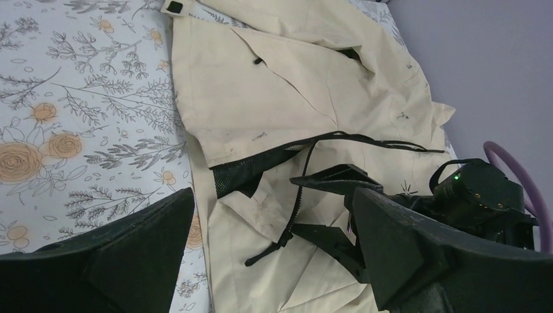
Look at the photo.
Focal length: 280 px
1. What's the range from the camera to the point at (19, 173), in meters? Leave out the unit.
0.256
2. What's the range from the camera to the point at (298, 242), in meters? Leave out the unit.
0.390
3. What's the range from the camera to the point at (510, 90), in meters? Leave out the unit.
0.647
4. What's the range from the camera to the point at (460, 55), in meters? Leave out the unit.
0.703
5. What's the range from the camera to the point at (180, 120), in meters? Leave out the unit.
0.356
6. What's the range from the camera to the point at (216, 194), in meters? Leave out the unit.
0.352
